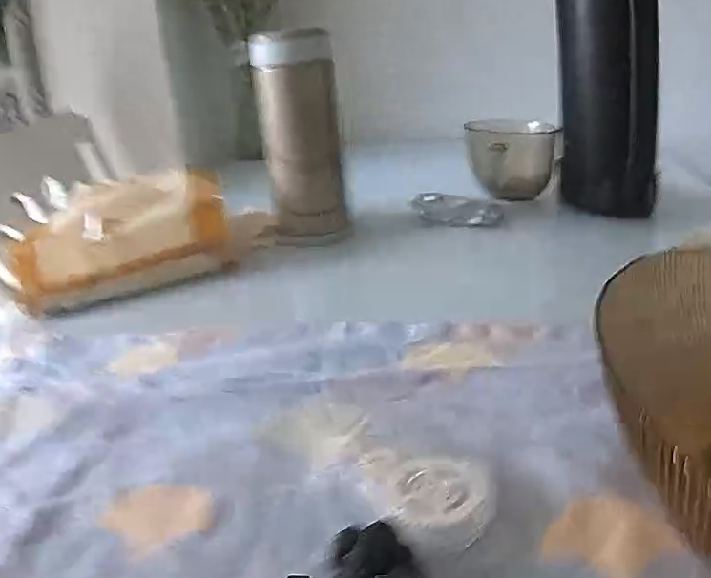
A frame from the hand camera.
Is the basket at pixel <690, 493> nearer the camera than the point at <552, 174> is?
Yes.
